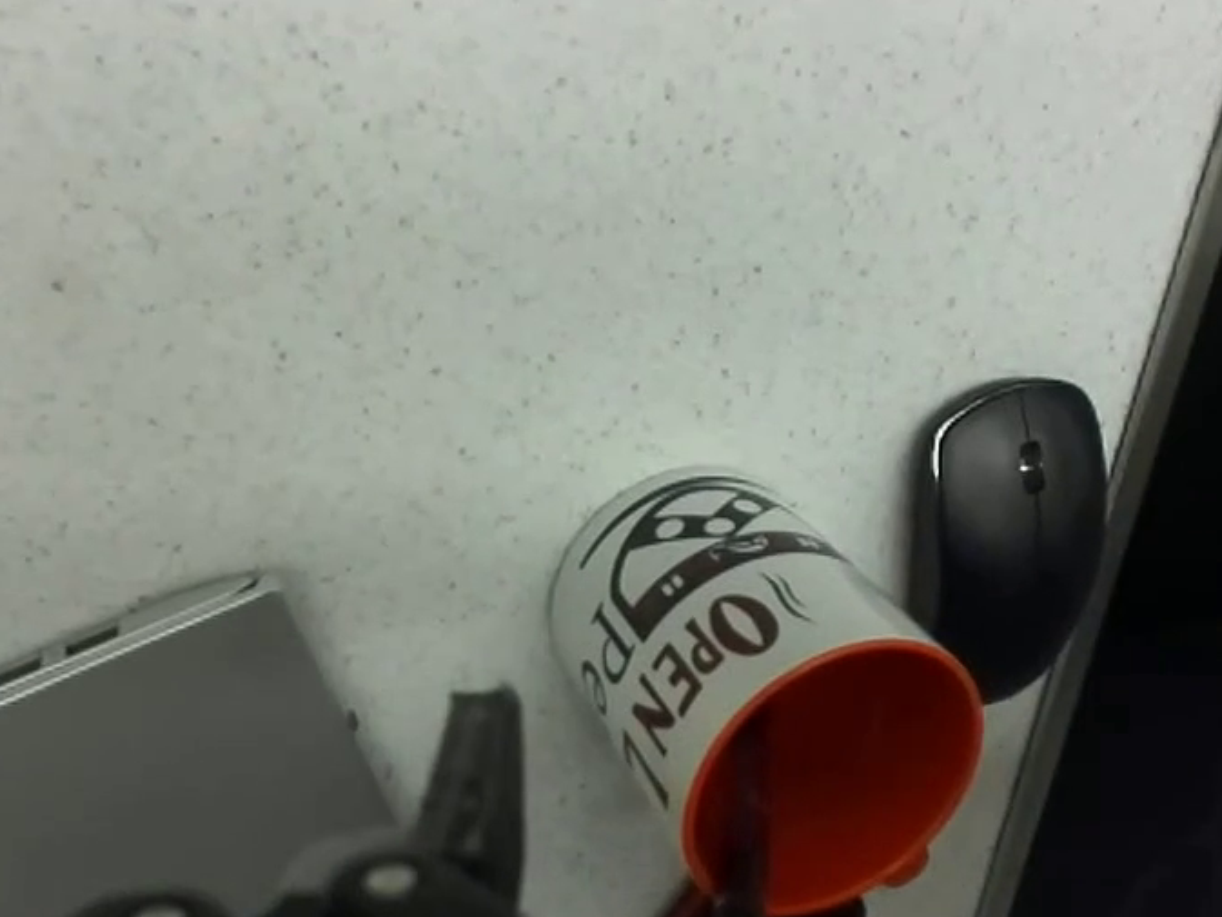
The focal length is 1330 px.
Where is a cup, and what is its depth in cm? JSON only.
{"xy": [730, 634], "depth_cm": 31.4}
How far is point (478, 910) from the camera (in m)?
0.112
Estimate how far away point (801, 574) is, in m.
0.327
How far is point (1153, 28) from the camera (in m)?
0.362
